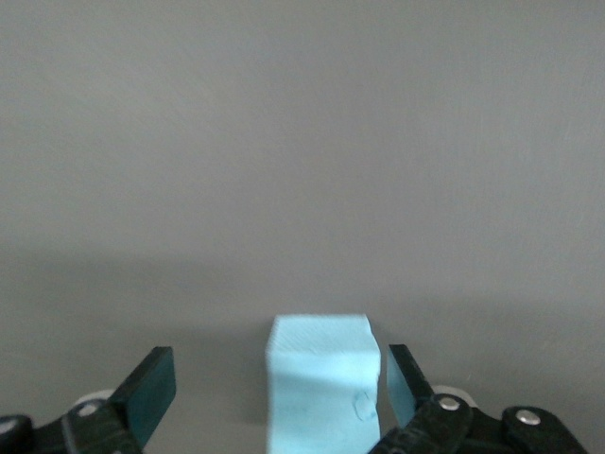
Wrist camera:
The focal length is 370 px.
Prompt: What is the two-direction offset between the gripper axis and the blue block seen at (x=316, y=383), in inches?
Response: 0.6 right / 0.9 down

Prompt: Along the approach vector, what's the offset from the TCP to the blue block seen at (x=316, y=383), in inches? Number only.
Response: 1.2

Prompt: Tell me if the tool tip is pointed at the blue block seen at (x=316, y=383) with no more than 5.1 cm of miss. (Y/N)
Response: Y

